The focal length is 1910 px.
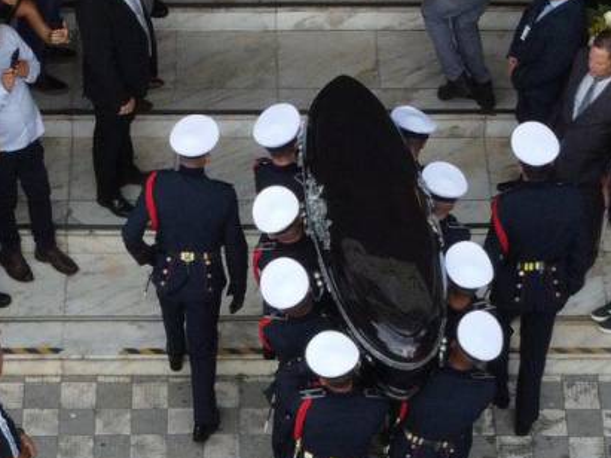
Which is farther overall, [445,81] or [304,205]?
[445,81]

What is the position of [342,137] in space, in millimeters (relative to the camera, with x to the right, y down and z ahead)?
(178, -437, 9108)

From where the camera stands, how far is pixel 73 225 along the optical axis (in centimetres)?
1010

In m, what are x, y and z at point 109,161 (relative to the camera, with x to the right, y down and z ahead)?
(-1.02, -0.35, 9.91)

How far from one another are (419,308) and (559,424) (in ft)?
5.19

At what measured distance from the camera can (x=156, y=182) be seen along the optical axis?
8700 mm

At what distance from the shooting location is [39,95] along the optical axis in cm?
1072

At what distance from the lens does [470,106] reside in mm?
10750

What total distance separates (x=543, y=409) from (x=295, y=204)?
6.31 feet

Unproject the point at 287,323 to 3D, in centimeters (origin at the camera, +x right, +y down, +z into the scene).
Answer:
(-8, 41, 838)

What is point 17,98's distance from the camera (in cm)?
929

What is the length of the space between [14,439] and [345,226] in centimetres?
179

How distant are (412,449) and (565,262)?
4.29 ft

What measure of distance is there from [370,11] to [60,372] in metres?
2.98

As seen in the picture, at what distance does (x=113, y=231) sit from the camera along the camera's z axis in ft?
33.1

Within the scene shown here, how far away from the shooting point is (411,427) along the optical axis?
8023 mm

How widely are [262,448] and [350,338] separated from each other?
1.33m

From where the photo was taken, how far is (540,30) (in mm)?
9561

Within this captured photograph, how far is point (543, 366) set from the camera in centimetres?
924

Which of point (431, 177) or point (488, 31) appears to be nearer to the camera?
point (431, 177)

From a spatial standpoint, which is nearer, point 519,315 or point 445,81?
point 519,315
